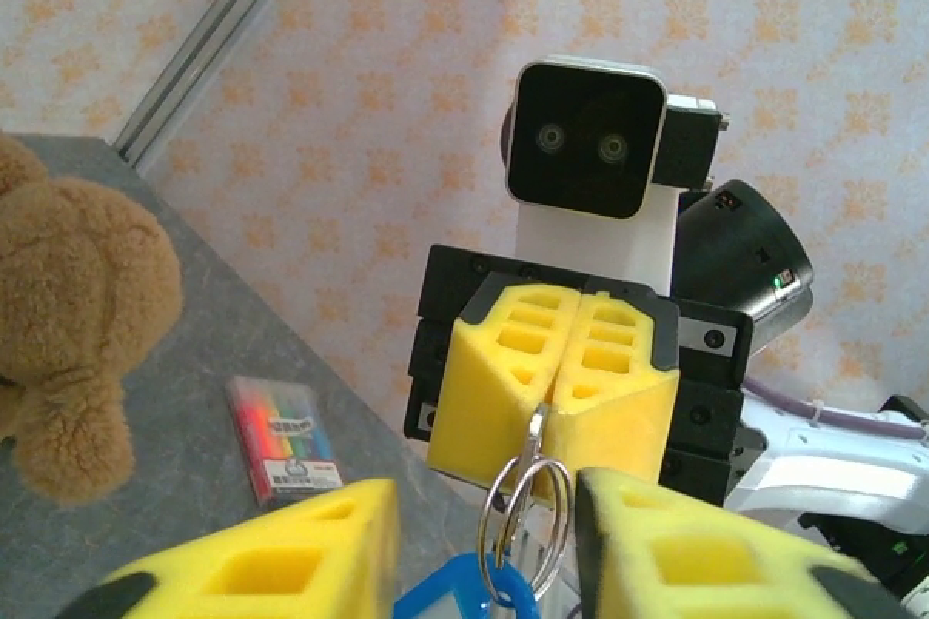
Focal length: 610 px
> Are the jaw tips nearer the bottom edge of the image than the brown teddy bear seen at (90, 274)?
Yes.
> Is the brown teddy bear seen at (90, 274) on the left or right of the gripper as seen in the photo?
That's left.
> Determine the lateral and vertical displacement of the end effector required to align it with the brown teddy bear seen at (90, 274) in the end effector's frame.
It's 0.21 metres left and 0.06 metres down.
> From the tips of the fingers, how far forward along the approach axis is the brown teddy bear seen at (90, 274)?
Approximately 0.20 metres.
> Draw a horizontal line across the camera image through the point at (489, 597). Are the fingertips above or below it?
The fingertips appear above the point at (489, 597) in the camera image.
